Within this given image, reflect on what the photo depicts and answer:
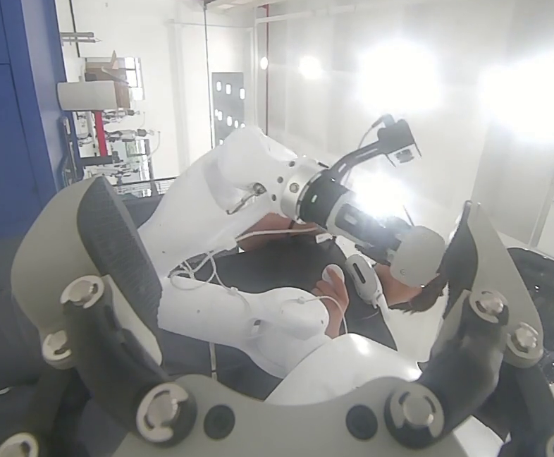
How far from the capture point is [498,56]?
436.7 cm

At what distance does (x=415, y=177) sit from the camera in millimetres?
6038

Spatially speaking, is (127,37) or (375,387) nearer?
(375,387)

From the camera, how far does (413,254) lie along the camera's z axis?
31.6 centimetres

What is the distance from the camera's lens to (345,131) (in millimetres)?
6991

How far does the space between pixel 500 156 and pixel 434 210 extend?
1472 mm

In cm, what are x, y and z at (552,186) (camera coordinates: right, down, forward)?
(381.6, -55.3, 432.2)

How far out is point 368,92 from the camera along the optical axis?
6.308m

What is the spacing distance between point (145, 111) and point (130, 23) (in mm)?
1853

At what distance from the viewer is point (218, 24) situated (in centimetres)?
780.5

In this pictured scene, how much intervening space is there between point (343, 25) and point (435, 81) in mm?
2480

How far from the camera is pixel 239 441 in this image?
0.061m

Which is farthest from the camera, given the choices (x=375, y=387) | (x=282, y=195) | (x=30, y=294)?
(x=282, y=195)

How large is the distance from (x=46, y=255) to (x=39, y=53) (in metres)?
0.783

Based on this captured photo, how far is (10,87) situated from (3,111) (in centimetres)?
4.3

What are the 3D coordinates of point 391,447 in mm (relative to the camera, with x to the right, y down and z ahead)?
(19, 37, 59)

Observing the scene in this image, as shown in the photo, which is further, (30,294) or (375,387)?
(30,294)

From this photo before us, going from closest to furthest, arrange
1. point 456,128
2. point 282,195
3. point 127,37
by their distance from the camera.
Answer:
point 282,195
point 456,128
point 127,37

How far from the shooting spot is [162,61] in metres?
7.403

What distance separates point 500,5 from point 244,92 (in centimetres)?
595.5

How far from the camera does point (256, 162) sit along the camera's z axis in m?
0.398

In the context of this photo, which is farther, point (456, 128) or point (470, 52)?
point (456, 128)

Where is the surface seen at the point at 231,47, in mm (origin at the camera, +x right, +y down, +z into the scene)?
(-1169, -4562, 8108)
